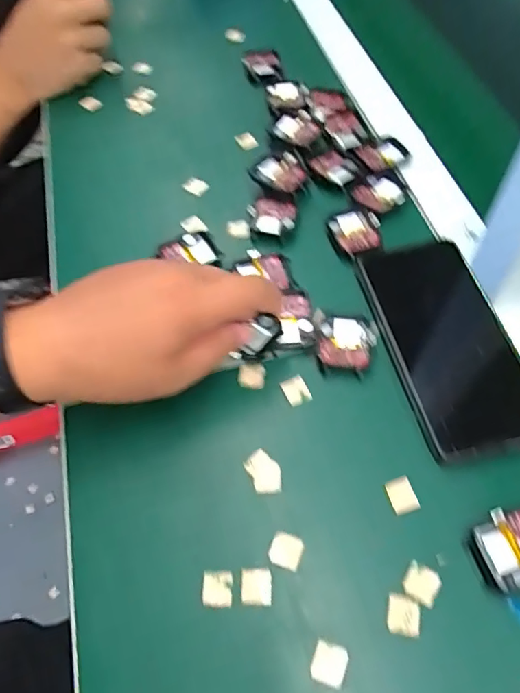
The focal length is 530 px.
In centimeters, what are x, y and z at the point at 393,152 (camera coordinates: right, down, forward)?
(11.8, -17.3, 46.7)

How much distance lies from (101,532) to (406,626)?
6.82 inches

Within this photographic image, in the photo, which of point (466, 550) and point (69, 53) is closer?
point (466, 550)

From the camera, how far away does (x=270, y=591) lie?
29.1 centimetres

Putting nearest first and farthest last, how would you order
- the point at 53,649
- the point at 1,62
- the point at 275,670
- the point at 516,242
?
1. the point at 275,670
2. the point at 516,242
3. the point at 53,649
4. the point at 1,62

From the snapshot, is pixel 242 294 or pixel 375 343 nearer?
pixel 242 294

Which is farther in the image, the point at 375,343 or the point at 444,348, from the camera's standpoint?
the point at 444,348

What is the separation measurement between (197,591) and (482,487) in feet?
0.558

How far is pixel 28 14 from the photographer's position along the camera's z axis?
48.1 cm

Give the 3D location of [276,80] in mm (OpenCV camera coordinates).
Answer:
(17, -268, 527)

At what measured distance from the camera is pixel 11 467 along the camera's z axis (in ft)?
3.523

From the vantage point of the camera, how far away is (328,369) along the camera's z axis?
14.04 inches

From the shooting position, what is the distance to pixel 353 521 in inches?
12.17

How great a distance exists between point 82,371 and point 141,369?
0.031 metres

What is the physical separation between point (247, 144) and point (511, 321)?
0.279 m

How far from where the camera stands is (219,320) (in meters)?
0.312

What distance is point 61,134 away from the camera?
54.4 cm

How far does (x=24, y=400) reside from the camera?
0.969 feet

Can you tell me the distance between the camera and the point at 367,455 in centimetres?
32.7

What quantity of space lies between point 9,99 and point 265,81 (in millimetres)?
258

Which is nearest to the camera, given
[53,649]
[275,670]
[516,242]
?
[275,670]

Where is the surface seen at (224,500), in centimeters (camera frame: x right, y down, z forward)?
(-2.1, 9.0, 31.5)

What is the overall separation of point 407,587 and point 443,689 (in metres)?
0.047
